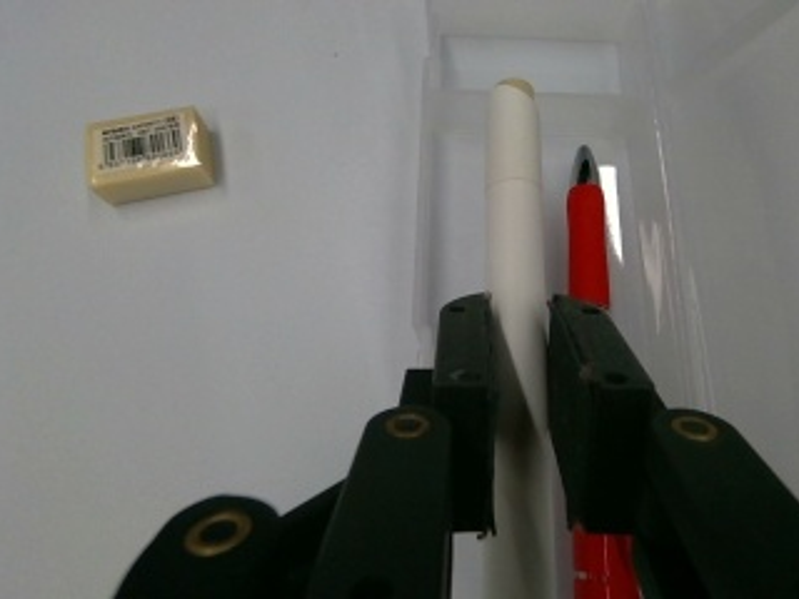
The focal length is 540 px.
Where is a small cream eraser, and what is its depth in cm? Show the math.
Location: (151, 155)
Endpoints: (142, 116), (155, 195)
Apparent size = sqrt((155 - 142)^2 + (195 - 116)^2) = 80 px
True size ≈ 2.4 cm
Depth = focal length * true size / apparent size = 540 * 2.4 / 80 = 16.2 cm
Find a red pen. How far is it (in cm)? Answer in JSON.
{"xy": [605, 567], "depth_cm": 12.4}
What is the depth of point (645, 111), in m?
0.19
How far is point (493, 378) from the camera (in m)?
0.08
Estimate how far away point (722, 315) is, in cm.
16.5
